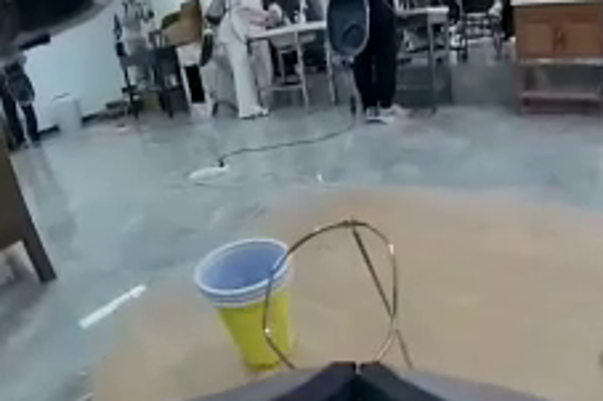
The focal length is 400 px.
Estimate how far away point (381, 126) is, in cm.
287.5
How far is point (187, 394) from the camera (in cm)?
27.5
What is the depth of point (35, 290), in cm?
125.4
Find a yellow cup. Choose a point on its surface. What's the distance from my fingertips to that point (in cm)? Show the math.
Where the fingertips would meet: pixel (330, 356), depth ≈ 10.7 cm
Yellow cup: pixel (235, 272), depth ≈ 30.5 cm
Forward = object depth - fingertip depth = 30.5 - 10.7 = 19.8 cm
Right of the fingertips ≈ -8.8 cm
Down from the fingertips ≈ 3.0 cm
Distance = √(forward² + right² + down²) = √(19.8² + (-8.8)² + 3.0²) = 21.9 cm
